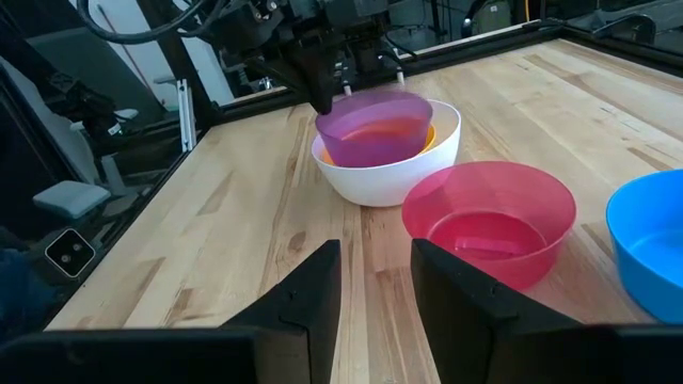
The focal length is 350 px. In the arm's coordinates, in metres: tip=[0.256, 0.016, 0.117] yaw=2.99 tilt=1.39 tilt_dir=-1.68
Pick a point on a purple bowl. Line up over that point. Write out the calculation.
Purple bowl: pixel (374, 129)
Where the gripper would land: below the picture
Offset right in the picture ≈ 0.000 m
Offset up in the picture ≈ 0.288 m
Picture right, in the arm's axes = (cos(yaw), sin(yaw)) = (cos(2.99), sin(2.99)) = (-0.989, 0.151)
Picture up, in the arm's axes = (-sin(yaw), cos(yaw)) = (-0.151, -0.989)
Move = offset right × picture right + offset up × picture up = 0.000 × (-0.989, 0.151) + 0.288 × (-0.151, -0.989) = (-0.043, -0.285) m
Target = tip + move = (0.256, 0.016) + (-0.043, -0.285) = (0.213, -0.269) m
Length of the move = √((-0.043)² + (-0.285)²) = 0.288 m
Lined up already (within 0.02 m)? 0.288 ≥ 0.02, so no
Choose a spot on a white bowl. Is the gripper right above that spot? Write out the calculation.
White bowl: pixel (376, 186)
Where the gripper would land: below the picture
Offset right in the picture ≈ -0.008 m
Offset up in the picture ≈ 0.195 m
Picture right, in the arm's axes = (cos(yaw), sin(yaw)) = (cos(2.99), sin(2.99)) = (-0.989, 0.151)
Picture up, in the arm's axes = (-sin(yaw), cos(yaw)) = (-0.151, -0.989)
Move = offset right × picture right + offset up × picture up = -0.008 × (-0.989, 0.151) + 0.195 × (-0.151, -0.989) = (-0.022, -0.194) m
Target = tip + move = (0.256, 0.016) + (-0.022, -0.194) = (0.234, -0.178) m
Length of the move = √((-0.022)² + (-0.194)²) = 0.195 m
Lined up (within 0.02 m)? 0.195 ≥ 0.02, so no
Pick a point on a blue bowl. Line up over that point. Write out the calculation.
Blue bowl: pixel (646, 203)
Where the gripper would land: below the picture
Offset right in the picture ≈ 0.173 m
Offset up in the picture ≈ 0.113 m
Picture right, in the arm's axes = (cos(yaw), sin(yaw)) = (cos(2.99), sin(2.99)) = (-0.989, 0.151)
Picture up, in the arm's axes = (-sin(yaw), cos(yaw)) = (-0.151, -0.989)
Move = offset right × picture right + offset up × picture up = 0.173 × (-0.989, 0.151) + 0.113 × (-0.151, -0.989) = (-0.188, -0.086) m
Target = tip + move = (0.256, 0.016) + (-0.188, -0.086) = (0.068, -0.070) m
Length of the move = √((-0.188)² + (-0.086)²) = 0.207 m
Lined up already (within 0.02 m)? 0.207 ≥ 0.02, so no
